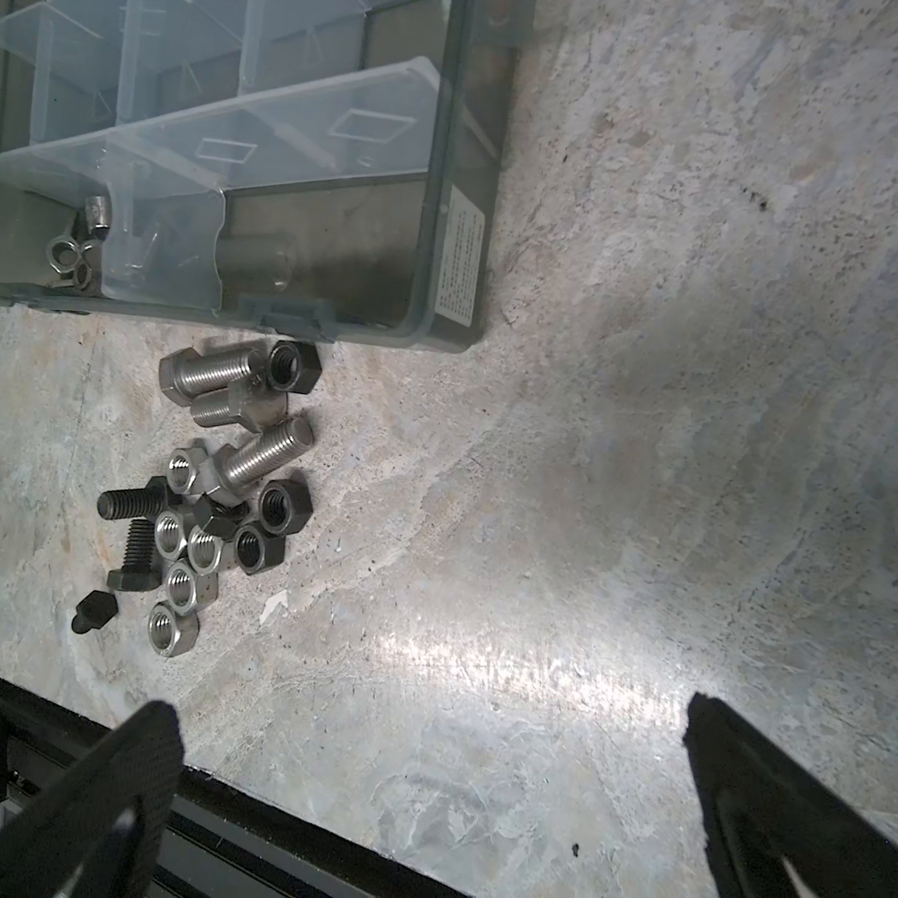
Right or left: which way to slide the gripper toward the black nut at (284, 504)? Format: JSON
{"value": "left"}

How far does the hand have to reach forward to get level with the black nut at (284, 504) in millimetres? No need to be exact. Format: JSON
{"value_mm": 132}

